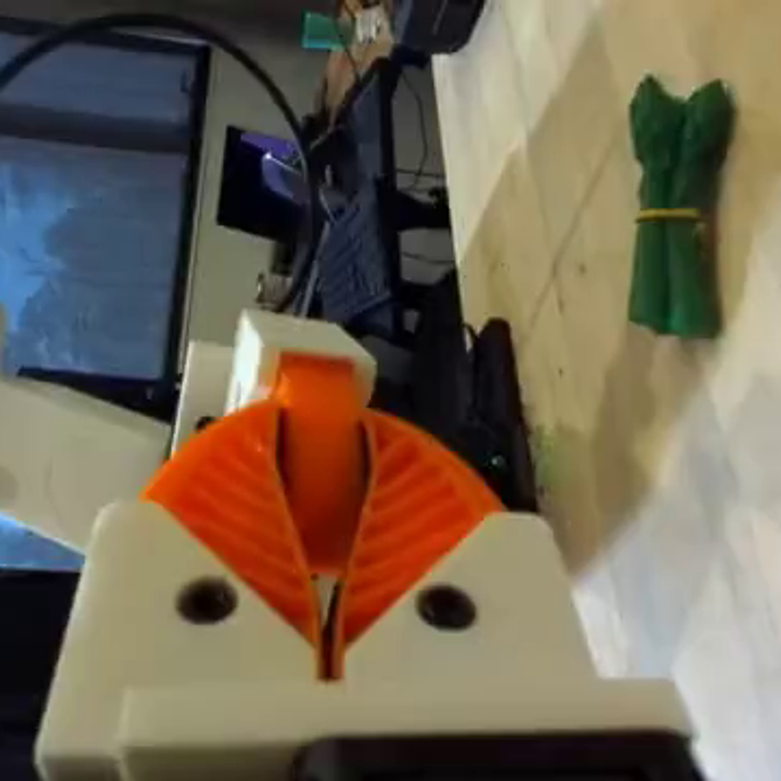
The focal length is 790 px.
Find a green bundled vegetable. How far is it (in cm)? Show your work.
Location: (680, 129)
Edges: (667, 333), (683, 100)
Span in pixels = sqrt((683 - 667)**2 + (333 - 100)**2) = 234 px
Real span ~ 8.7 cm
Distance = focal length * real span / span in pixels = 790 * 8.7 / 234 = 29.4 cm
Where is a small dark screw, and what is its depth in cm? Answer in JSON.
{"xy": [445, 604], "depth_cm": 11.5}
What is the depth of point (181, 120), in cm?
246.0
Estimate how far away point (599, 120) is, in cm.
38.9
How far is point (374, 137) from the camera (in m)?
0.85
